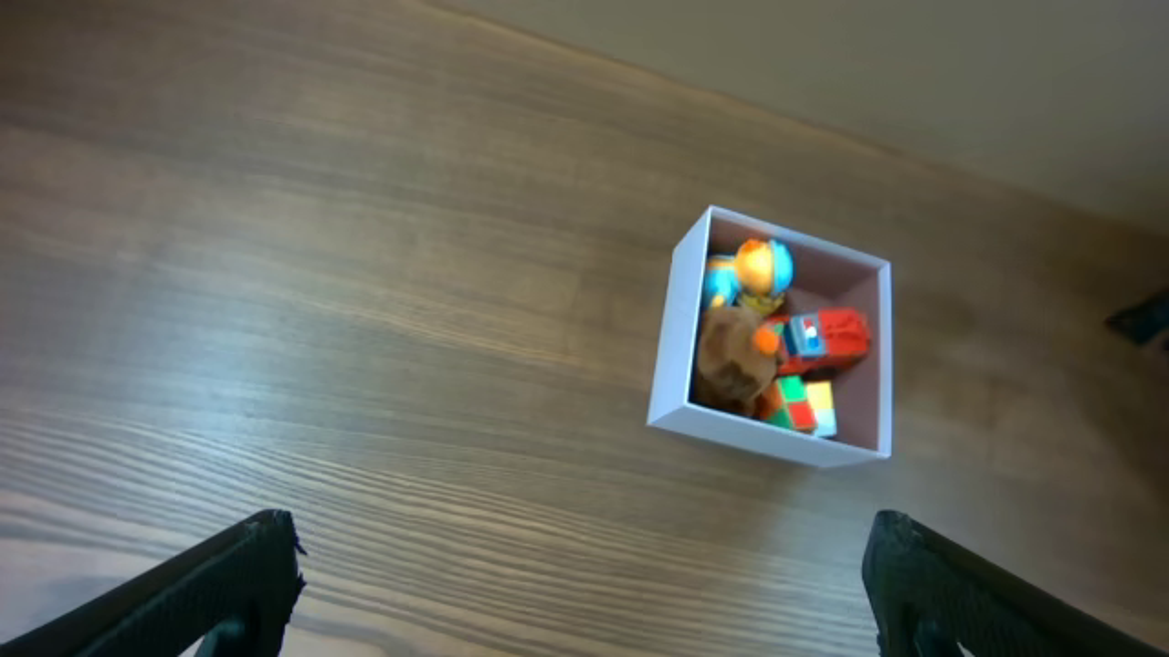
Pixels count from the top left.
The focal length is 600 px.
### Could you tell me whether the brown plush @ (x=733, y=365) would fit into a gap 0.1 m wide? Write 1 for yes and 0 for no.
1

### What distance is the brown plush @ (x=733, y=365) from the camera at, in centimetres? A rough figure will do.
47

